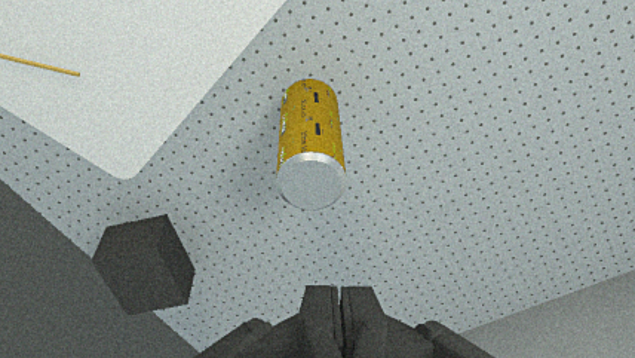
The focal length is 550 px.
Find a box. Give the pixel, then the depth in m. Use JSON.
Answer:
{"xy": [144, 265], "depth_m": 0.557}

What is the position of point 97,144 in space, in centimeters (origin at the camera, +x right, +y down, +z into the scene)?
(-21.6, -3.3, 53.9)

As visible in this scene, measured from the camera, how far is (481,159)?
56.1 cm

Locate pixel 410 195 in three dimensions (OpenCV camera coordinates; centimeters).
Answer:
(9.8, 1.8, 58.5)

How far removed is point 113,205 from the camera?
0.584 meters

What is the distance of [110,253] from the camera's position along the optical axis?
55.7 cm

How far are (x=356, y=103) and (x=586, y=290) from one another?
384 millimetres

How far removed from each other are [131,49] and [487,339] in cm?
53.1

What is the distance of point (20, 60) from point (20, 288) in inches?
65.46

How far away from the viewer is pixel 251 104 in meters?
0.521

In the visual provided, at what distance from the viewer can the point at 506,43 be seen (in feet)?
1.618

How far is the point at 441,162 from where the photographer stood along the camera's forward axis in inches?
22.14

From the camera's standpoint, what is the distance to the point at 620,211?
0.604m

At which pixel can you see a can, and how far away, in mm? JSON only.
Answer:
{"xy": [310, 146], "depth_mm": 406}

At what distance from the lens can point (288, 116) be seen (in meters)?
0.458
